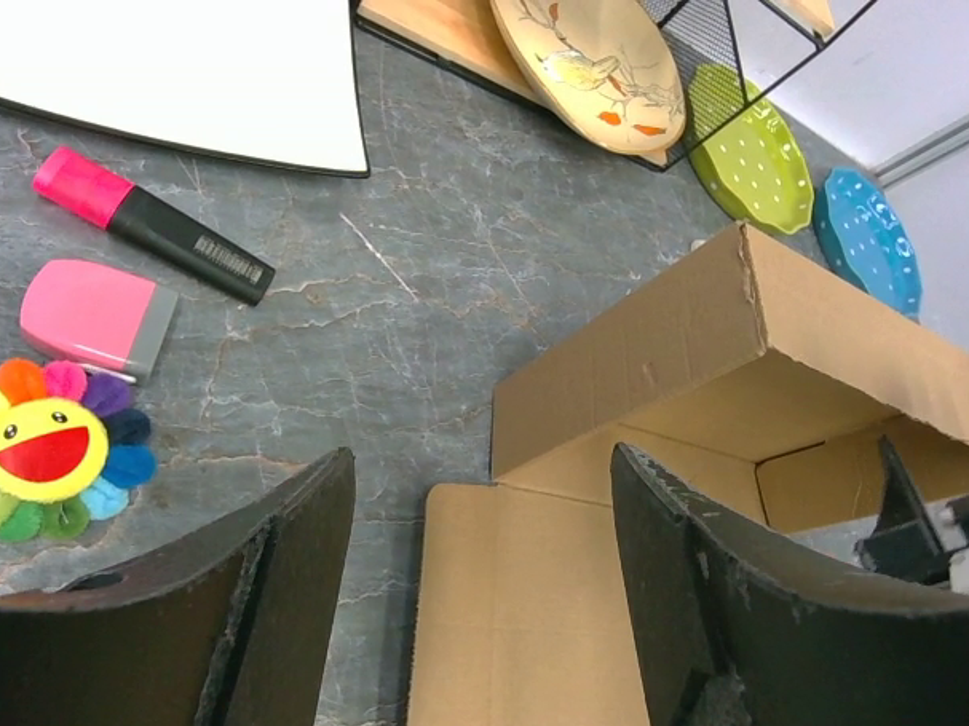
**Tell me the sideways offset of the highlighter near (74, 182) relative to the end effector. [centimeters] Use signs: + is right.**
-18.0

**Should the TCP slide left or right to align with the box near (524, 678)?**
right

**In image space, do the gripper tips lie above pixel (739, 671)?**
yes

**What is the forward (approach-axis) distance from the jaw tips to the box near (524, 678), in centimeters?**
1.0

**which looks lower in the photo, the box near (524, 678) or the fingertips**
the box near (524, 678)

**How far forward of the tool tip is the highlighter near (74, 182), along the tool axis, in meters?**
0.161

